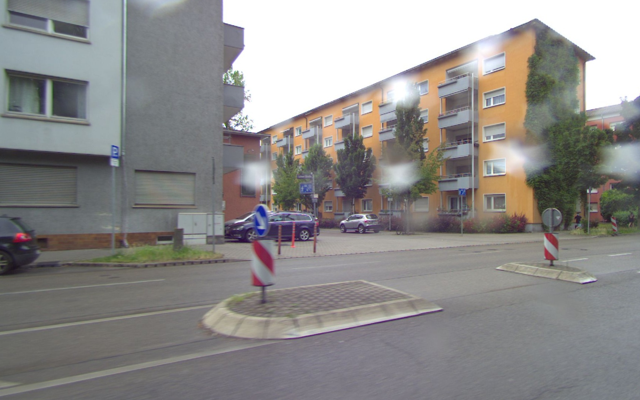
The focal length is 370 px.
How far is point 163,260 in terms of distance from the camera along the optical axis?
10.9 m

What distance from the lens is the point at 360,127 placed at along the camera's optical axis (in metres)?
43.9

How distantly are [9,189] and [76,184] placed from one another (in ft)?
6.35

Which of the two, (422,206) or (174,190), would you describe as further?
(422,206)

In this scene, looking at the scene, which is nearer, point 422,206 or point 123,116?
point 123,116

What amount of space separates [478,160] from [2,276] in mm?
30804

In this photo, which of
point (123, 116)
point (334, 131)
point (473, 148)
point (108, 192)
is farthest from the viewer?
point (334, 131)

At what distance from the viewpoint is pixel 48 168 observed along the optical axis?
1382 centimetres

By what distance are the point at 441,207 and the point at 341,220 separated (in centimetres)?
893

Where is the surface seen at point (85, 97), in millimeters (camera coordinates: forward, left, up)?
(13989, 8691, 3673)

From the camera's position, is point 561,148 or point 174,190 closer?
point 174,190

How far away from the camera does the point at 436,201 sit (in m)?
34.3

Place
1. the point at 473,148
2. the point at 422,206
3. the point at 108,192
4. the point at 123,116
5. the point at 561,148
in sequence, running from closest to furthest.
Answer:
1. the point at 108,192
2. the point at 123,116
3. the point at 561,148
4. the point at 473,148
5. the point at 422,206

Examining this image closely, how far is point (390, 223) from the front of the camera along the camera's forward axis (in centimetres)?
3179

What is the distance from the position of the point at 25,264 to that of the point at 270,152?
176 ft

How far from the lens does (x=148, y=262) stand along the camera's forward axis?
10.4 m

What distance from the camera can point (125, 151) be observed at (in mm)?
14896

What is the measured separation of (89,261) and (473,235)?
1850cm

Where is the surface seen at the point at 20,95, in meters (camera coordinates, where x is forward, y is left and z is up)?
(13.31, 10.48, 3.52)

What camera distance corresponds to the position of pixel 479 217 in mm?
27943

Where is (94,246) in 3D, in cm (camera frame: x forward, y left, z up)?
(1371, 824, -164)

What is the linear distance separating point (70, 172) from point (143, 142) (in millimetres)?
2759

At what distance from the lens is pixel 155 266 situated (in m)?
9.38
